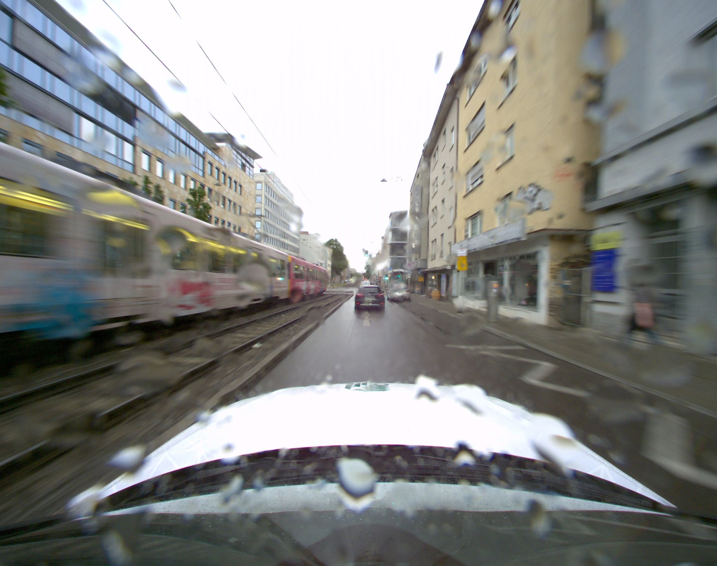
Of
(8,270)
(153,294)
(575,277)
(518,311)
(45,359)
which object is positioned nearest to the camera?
(8,270)

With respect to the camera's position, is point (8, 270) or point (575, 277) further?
point (575, 277)

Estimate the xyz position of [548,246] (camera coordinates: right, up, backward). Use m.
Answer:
(6.37, 1.18, -9.24)

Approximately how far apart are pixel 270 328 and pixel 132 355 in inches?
167

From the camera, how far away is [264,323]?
10.6 meters

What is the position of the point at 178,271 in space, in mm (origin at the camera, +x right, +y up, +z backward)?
(-5203, 266, -7556)

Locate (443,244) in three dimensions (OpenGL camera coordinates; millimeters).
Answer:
(6764, 3085, -22571)

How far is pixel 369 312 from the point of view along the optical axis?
14729mm

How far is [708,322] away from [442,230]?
18.9 metres

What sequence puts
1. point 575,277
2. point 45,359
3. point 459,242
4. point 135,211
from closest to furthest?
point 45,359 < point 135,211 < point 575,277 < point 459,242

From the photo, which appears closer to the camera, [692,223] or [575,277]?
[692,223]

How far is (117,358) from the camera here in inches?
210

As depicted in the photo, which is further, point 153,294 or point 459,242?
point 459,242

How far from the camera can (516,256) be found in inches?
493

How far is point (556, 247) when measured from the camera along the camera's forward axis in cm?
916

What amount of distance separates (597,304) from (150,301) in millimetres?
11440

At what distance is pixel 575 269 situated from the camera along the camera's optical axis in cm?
902

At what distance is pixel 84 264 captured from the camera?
5032 mm

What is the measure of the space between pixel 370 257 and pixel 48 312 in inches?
1583

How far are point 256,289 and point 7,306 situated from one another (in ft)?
29.1

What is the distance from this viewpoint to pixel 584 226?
9.13 metres

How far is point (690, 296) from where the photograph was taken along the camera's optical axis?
513cm

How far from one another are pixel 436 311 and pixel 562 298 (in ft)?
22.2
